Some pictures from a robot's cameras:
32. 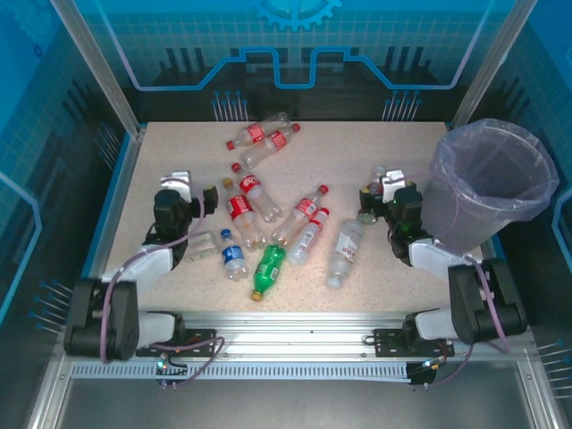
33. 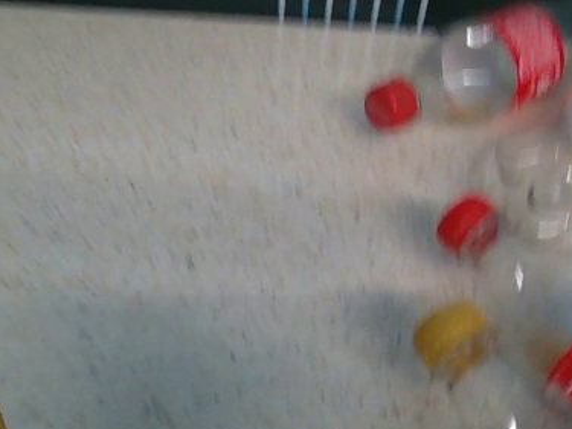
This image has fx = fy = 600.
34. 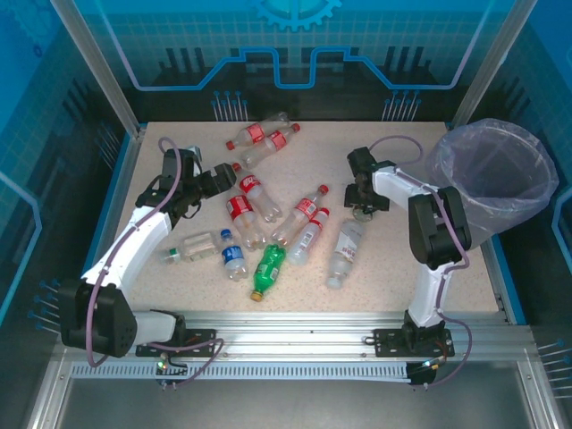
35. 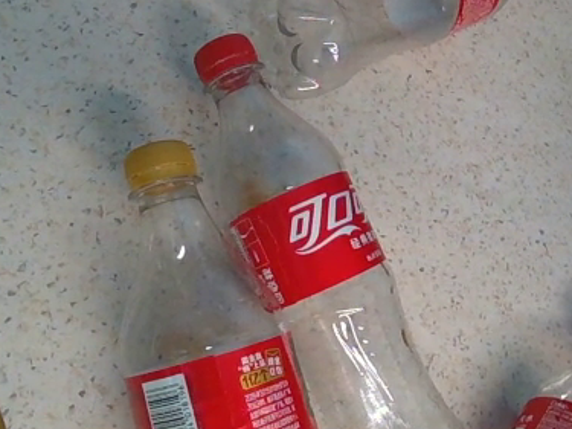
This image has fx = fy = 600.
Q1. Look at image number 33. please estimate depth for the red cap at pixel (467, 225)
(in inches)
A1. The depth of the red cap at pixel (467, 225) is 10.8 inches.

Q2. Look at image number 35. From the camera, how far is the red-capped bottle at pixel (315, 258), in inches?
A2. The z-distance from the camera to the red-capped bottle at pixel (315, 258) is 10.1 inches.

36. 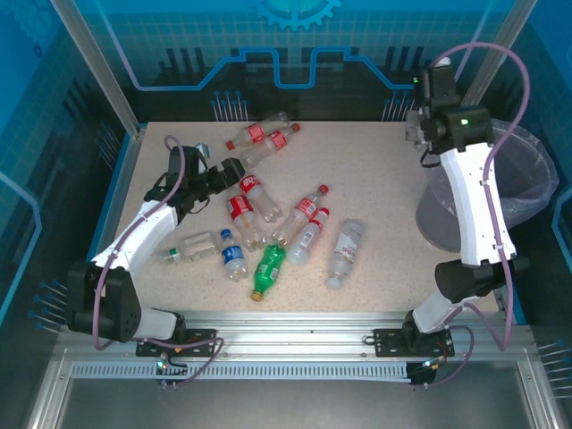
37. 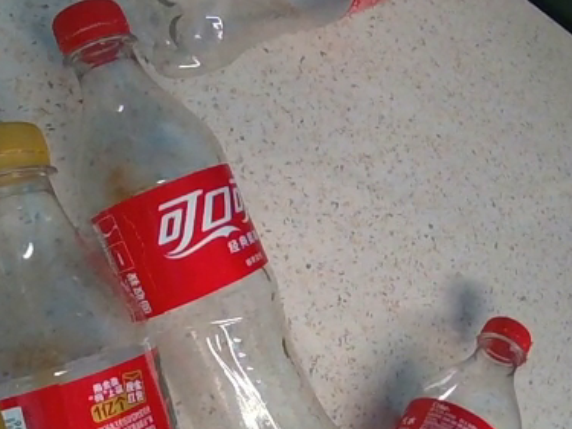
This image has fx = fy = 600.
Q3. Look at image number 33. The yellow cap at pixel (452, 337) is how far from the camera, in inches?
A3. Seen from the camera, the yellow cap at pixel (452, 337) lies at a depth of 8.9 inches.

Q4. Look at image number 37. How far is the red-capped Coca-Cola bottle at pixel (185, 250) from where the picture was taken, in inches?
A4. The camera is separated from the red-capped Coca-Cola bottle at pixel (185, 250) by 8.9 inches.

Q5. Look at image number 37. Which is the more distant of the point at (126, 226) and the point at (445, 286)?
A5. Of the point at (126, 226) and the point at (445, 286), the one with the larger depth is the point at (445, 286).

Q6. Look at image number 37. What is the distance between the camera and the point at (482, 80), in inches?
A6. Seen from the camera, the point at (482, 80) lies at a depth of 18.7 inches.

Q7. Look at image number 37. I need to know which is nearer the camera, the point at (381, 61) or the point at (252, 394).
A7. Out of the point at (381, 61) and the point at (252, 394), closest to the camera is the point at (252, 394).

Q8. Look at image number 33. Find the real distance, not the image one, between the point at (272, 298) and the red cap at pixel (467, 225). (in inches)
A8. The actual distance between the point at (272, 298) and the red cap at pixel (467, 225) is close to 3.9 inches.

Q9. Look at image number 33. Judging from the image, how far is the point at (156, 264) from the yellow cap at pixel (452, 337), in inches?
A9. Between the point at (156, 264) and the yellow cap at pixel (452, 337), the distance is 5.8 inches.

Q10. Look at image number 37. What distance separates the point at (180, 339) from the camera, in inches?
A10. The point at (180, 339) is at a depth of 9.0 inches.

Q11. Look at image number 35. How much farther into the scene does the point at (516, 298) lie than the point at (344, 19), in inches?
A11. The point at (516, 298) is farther from the camera than the point at (344, 19) by 3.1 inches.

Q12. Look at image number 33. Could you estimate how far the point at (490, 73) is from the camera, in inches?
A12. The point at (490, 73) sits 13.9 inches from the camera.

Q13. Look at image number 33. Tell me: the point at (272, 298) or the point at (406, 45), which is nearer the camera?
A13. Of the point at (272, 298) and the point at (406, 45), the lower depth value goes to the point at (272, 298).

